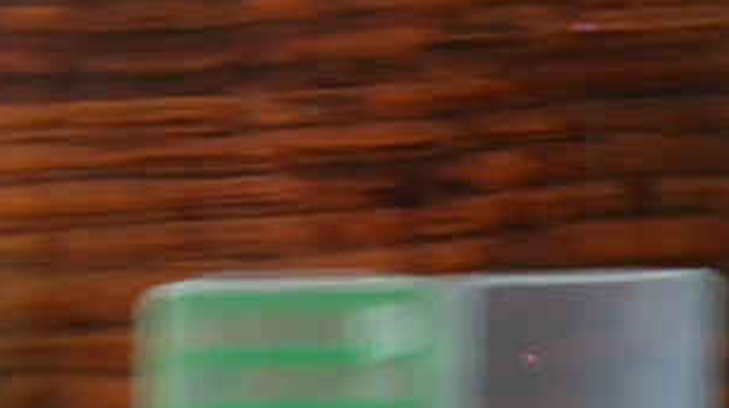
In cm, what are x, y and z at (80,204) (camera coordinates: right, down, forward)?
(-12.2, 0.0, 45.8)

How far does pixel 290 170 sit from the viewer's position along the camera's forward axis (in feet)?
1.524

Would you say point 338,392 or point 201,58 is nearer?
point 338,392

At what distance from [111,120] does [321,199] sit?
96 millimetres

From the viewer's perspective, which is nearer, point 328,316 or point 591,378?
point 328,316

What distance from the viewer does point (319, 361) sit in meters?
0.330

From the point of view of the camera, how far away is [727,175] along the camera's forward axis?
1.569 ft

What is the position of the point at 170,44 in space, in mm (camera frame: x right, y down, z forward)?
(-83, -69, 461)

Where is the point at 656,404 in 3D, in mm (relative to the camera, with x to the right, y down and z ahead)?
(115, 79, 429)

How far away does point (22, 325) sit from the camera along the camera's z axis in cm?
45.5

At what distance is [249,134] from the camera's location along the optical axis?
46.3 cm

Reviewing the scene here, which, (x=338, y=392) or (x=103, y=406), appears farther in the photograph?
(x=103, y=406)

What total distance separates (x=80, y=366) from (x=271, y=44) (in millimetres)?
161

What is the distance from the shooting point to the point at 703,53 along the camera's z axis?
18.80 inches

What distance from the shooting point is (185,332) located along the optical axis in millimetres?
328

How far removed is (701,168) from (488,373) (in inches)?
5.09

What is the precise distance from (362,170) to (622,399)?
0.491 ft

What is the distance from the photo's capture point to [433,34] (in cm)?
46.8

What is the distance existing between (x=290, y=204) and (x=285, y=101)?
4.4 centimetres

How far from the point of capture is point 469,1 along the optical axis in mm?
470

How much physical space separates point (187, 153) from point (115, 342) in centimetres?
8.7
